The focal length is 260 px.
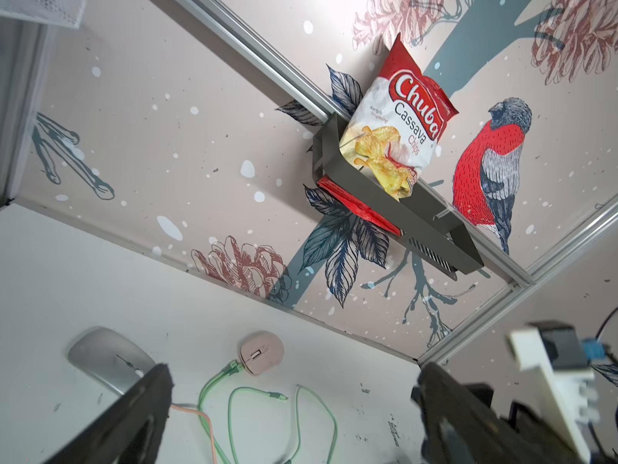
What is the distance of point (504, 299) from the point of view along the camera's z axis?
850mm

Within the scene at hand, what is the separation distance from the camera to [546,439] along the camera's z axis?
218 millimetres

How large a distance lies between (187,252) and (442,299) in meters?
0.754

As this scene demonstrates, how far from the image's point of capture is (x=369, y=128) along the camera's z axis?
1.356 feet

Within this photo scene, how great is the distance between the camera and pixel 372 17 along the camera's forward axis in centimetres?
43.4

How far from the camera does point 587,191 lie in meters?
0.719

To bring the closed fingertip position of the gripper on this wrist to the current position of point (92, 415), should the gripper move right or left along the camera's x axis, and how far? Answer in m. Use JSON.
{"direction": "left", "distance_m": 0.248}

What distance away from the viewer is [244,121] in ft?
1.530

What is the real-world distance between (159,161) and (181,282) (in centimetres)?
22.3

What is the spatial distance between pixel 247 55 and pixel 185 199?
277 mm

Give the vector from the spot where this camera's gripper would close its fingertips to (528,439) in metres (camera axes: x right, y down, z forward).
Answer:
(0.177, 0.103, 0.122)

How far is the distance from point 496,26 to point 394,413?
2.582 feet

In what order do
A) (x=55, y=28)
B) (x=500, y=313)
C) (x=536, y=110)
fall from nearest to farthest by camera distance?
(x=55, y=28)
(x=536, y=110)
(x=500, y=313)

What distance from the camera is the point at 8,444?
9.37 inches

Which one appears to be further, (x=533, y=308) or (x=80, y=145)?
(x=533, y=308)

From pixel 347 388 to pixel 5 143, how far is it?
76.5 centimetres

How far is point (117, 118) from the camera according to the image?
415mm

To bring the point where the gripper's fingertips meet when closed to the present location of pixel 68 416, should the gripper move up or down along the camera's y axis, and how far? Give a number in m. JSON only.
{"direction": "down", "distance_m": 0.144}

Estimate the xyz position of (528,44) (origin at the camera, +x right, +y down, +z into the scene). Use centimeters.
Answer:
(41.6, -33.4, 51.5)

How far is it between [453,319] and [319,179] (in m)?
0.765

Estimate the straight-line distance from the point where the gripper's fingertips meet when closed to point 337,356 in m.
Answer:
0.622

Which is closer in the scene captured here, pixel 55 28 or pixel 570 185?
pixel 55 28

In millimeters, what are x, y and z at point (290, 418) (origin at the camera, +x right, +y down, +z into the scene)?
(-34, 304, 459)

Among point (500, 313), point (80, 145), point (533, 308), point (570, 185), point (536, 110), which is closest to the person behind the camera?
point (80, 145)

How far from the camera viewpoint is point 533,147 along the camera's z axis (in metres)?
0.631

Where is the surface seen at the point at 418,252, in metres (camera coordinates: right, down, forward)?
(0.201, 0.035, 0.499)

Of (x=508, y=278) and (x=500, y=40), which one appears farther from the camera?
(x=508, y=278)
